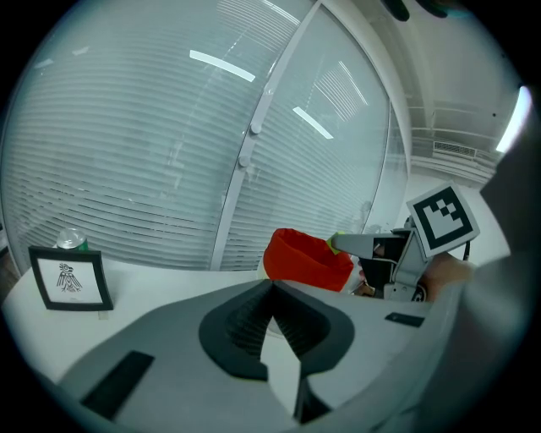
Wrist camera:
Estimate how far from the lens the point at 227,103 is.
approximately 26.8 centimetres
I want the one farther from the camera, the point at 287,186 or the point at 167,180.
the point at 287,186
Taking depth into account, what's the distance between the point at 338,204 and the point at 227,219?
approximately 57.6 centimetres
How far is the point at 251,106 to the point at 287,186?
approximately 27.8 centimetres
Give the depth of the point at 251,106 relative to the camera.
approximately 29.8 centimetres
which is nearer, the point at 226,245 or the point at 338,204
the point at 226,245
